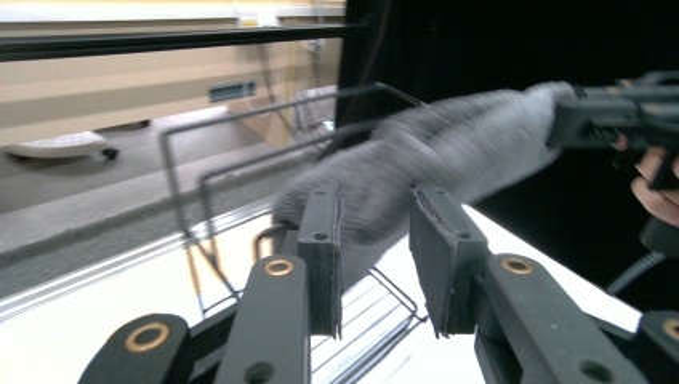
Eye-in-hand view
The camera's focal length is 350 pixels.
Q: Depth-wise, the point at (40, 290) or the point at (558, 207): which comes first?
A) the point at (40, 290)
B) the point at (558, 207)
A: A
Q: Assess if the point at (151, 103) is at a larger distance from the camera than the point at (274, 56).
A) Yes
B) No
A: B
Q: What's the spatial distance between the point at (40, 290) and the point at (558, 207)?
A) 51.2 inches
B) 29.0 inches
C) 16.5 inches
D) 9.3 inches
A: A
Q: How far from the camera would you say the point at (31, 248) is?
A) 46.3 inches
B) 22.3 inches
A: A
Q: camera to the point at (269, 132) longer than camera to the point at (92, 60)?
A) No
B) Yes
A: B
Q: In three-dimensional space, how far apart are the point at (269, 132) and the point at (92, 60)?
A) 68.6 inches
B) 34.7 inches
C) 48.8 inches
A: B
Q: what's the real distance the point at (274, 56) to the point at (151, 103)
A) 10.0 inches
B) 21.8 inches
C) 47.7 inches
A: B
